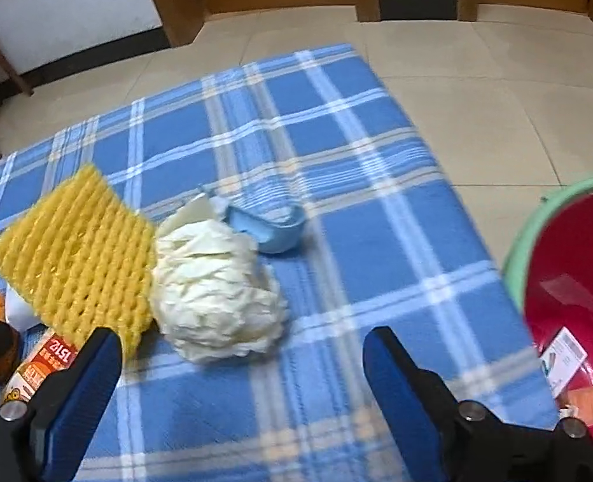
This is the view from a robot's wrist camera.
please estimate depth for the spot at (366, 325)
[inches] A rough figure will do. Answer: 7 in
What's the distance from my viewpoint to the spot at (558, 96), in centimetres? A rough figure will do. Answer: 106 cm
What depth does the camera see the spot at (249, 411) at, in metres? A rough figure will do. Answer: 0.15 m
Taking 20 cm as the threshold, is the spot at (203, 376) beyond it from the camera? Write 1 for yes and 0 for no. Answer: 0
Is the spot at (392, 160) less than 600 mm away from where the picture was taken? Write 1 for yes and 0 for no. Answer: 1
